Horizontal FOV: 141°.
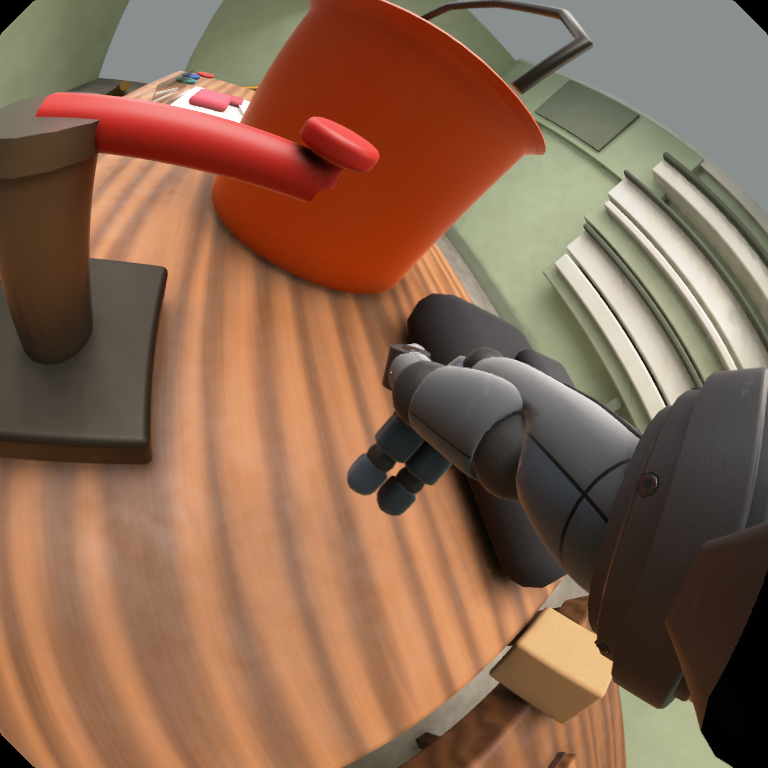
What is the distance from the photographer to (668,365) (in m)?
1.727

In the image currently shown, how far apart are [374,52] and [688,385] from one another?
2757 millimetres

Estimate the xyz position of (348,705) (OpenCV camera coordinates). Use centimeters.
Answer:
(-2.5, 22.6, 13.5)

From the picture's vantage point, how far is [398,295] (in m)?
0.469

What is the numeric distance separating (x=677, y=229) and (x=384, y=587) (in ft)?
10.032

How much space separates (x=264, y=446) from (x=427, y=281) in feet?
1.515

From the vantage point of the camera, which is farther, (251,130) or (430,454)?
(430,454)

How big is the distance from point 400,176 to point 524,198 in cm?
383.1

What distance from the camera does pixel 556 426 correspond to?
0.187ft

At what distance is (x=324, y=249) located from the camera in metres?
0.313

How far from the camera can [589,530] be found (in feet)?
0.135

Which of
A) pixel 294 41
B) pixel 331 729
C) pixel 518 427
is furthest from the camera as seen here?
pixel 294 41

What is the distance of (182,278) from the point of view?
244 mm

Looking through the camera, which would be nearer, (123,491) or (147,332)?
(123,491)

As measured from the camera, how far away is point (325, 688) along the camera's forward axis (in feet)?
0.452

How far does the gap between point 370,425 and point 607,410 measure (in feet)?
0.808

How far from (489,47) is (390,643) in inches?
229.67

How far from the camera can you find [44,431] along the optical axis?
0.304 ft

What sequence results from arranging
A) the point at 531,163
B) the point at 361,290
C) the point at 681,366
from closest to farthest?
1. the point at 361,290
2. the point at 681,366
3. the point at 531,163

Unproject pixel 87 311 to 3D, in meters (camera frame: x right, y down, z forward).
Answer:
(-0.171, -0.042, 0.119)

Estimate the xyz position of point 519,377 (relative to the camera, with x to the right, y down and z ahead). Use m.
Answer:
(0.038, -0.002, 0.081)

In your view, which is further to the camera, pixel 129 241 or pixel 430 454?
pixel 129 241

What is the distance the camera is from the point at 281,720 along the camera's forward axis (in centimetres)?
10.7
